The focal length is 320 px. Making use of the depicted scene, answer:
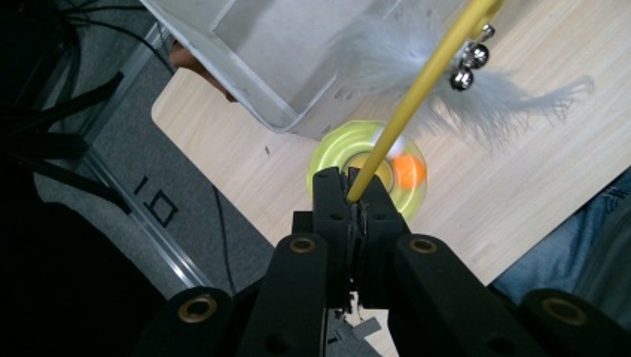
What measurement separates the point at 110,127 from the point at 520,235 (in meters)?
1.50

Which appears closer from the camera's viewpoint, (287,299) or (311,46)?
(287,299)

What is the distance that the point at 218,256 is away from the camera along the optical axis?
1.28 metres

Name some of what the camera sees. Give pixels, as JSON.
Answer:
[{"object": "grey feather", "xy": [514, 101]}, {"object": "disc", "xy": [335, 159]}, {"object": "thin yellow rod", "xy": [417, 95]}, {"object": "orange ball", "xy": [408, 171]}]

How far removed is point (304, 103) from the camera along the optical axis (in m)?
0.51

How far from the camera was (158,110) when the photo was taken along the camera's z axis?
1.904ft

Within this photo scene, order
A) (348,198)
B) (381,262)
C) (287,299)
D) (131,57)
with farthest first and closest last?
(131,57)
(348,198)
(381,262)
(287,299)

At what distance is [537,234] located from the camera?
44.4cm

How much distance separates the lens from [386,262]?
8.5cm

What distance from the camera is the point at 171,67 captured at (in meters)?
1.27

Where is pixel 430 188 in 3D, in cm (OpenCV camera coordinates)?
(17.2, 1.5, 47.3)

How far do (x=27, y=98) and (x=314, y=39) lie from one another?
152.6 cm

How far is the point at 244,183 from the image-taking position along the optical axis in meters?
0.55

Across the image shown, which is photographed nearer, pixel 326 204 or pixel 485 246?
pixel 326 204

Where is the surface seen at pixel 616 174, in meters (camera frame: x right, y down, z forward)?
(0.395, -0.004, 0.417)

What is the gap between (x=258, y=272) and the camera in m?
1.24

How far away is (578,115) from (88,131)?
164.7 centimetres

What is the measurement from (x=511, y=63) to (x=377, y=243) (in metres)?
0.47
